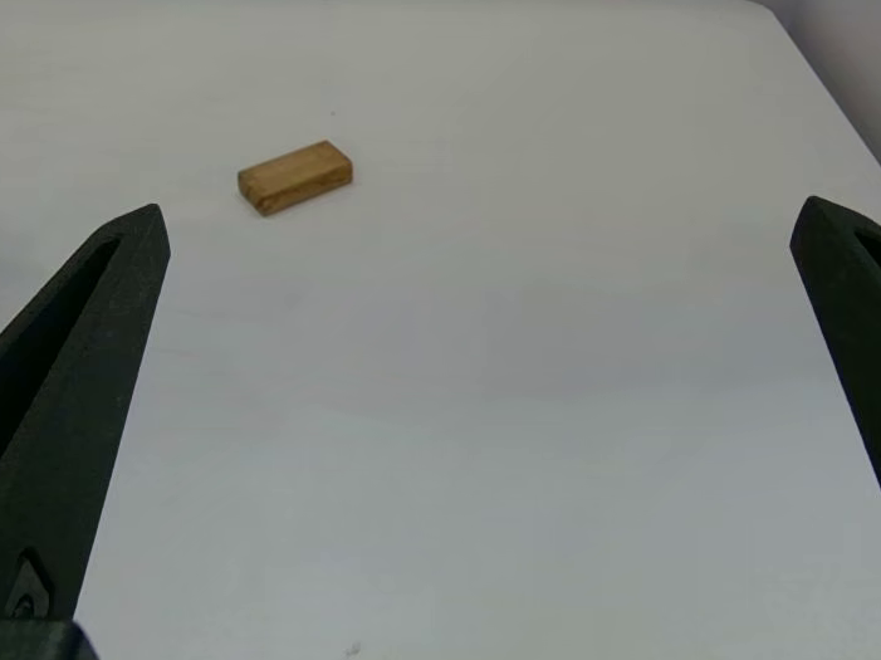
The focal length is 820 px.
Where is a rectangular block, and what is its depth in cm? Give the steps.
Position in the image: (297, 176)
Opposite edges: (244, 196), (348, 158)
Size in the image = sqrt((348 - 244)^2 + (196 - 158)^2) = 111 px
Actual size ≈ 6.8 cm
Depth = focal length * actual size / size in the image = 820 * 6.8 / 111 = 50.2 cm
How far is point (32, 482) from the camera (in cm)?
8.0
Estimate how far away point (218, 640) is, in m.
0.310
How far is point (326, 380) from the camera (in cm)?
40.1
